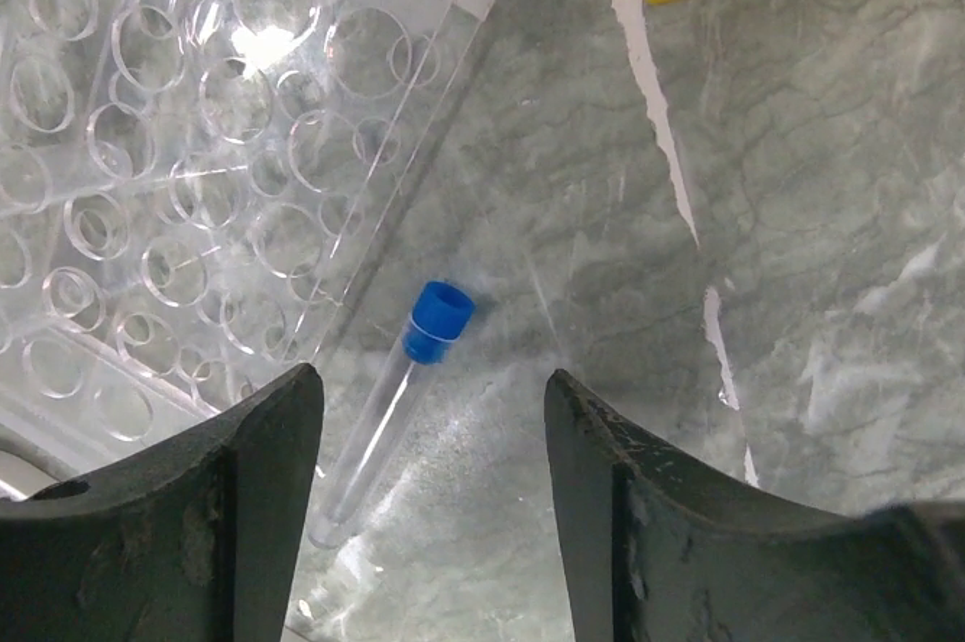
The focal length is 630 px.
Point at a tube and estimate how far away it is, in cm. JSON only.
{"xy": [444, 307], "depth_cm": 14.3}
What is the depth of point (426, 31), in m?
0.132
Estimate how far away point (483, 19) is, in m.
0.129
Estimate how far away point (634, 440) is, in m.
0.098
